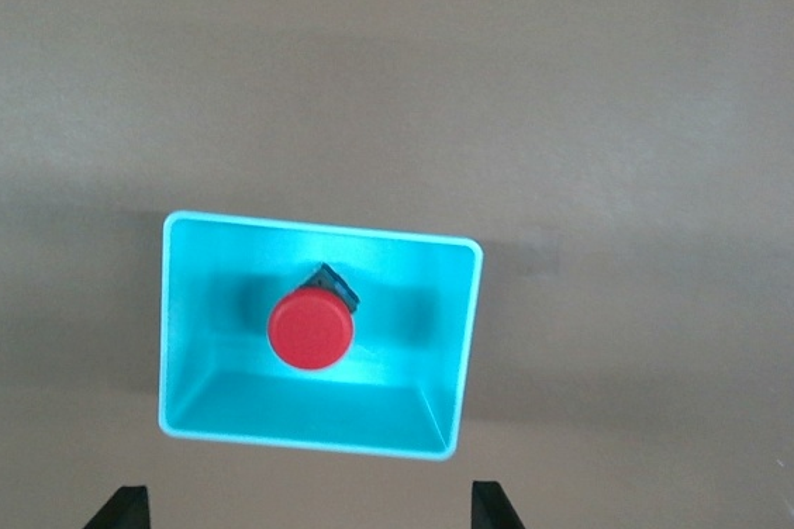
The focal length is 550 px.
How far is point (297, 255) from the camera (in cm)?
32.4
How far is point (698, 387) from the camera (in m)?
0.339
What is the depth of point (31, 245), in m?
0.320
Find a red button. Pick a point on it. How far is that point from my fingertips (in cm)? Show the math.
Where the fingertips would meet: at (313, 496), depth ≈ 16.4 cm
Red button: at (310, 322), depth ≈ 25.0 cm
Ahead = object depth − fingertip depth = 25.0 − 16.4 = 8.6 cm
Right of the fingertips ≈ -0.7 cm
Down from the fingertips ≈ -4.7 cm
Total distance = √(ahead² + right² + down²) = √(8.6² + (-0.7)² + (-4.7)²) = 9.8 cm
